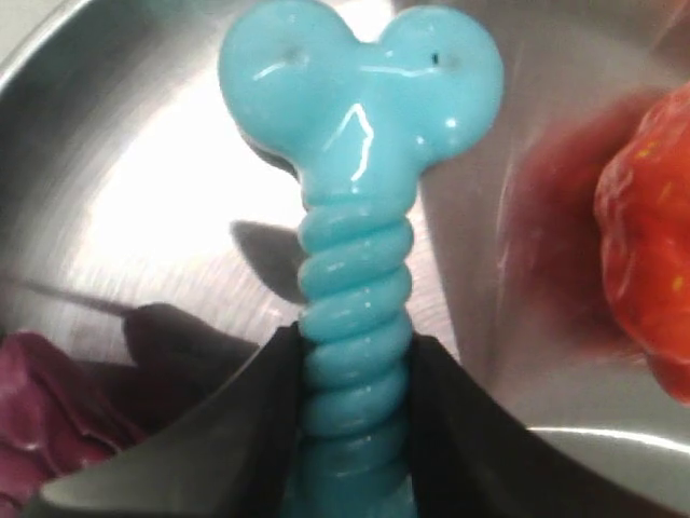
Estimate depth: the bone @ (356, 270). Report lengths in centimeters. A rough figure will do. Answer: About 10 cm
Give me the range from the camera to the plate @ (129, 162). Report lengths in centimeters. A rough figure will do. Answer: About 12 cm
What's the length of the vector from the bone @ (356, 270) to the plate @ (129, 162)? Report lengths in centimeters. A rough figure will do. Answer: About 6 cm
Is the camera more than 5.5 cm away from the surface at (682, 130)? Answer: Yes
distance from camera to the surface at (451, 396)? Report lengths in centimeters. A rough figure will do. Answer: About 9 cm
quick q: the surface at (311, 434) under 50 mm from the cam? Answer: No
